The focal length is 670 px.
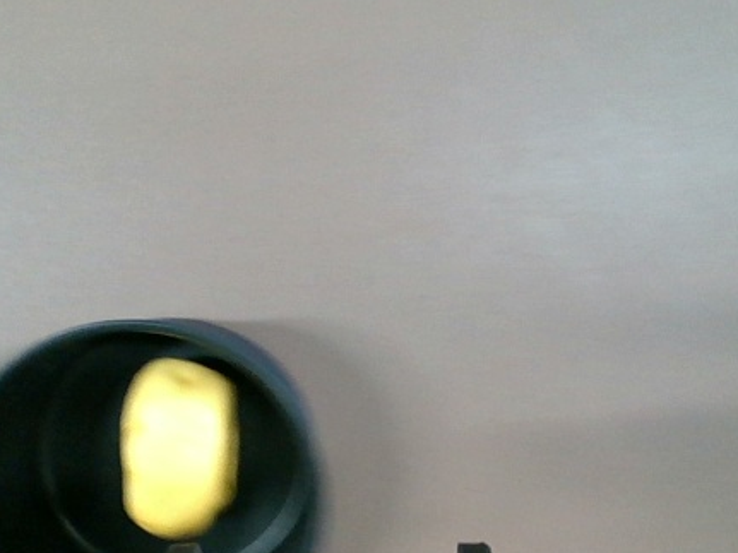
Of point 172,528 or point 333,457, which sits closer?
point 172,528

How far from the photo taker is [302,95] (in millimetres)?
377

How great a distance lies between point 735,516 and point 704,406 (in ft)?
0.238

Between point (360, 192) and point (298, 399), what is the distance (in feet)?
0.401

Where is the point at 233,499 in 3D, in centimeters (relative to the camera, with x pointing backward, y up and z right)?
(-36.8, -12.7, -7.7)

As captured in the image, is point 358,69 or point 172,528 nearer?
point 172,528

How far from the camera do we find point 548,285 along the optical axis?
38.5 centimetres

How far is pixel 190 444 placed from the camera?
324mm

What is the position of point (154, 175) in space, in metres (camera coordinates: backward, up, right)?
(-0.373, 0.056, -0.119)

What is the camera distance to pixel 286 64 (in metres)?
0.377

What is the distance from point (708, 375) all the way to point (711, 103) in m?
0.159

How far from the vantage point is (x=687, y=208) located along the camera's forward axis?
1.277 feet

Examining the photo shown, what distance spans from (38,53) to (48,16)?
21 millimetres

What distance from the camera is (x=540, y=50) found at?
0.384m

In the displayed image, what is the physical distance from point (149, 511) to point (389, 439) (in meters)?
0.137

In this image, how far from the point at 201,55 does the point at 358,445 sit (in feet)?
0.774

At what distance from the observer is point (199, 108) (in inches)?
14.74

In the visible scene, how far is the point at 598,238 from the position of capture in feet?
1.268

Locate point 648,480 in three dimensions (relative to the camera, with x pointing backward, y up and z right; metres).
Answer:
(-0.389, -0.123, 0.169)

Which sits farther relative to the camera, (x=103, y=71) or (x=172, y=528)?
(x=103, y=71)

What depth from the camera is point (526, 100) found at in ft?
1.260
